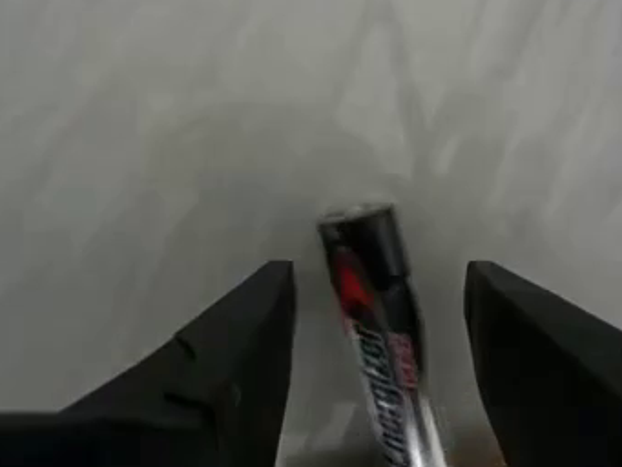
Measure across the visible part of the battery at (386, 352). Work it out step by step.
Actual span ≈ 1.2 cm
Endpoints: (358, 360), (423, 344)
Apparent span = √((423 - 358)² + (360 - 344)²) = 67 px
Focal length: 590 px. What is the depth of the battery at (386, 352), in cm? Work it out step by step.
Depth = focal length · actual span / apparent span = 590 · 1.2 / 67 = 10.6 cm
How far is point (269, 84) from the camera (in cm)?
10.9
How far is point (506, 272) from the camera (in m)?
0.099
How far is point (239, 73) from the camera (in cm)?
10.8
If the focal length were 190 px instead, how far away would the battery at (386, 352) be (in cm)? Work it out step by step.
Depth = focal length · actual span / apparent span = 190 · 1.2 / 67 = 3.4 cm
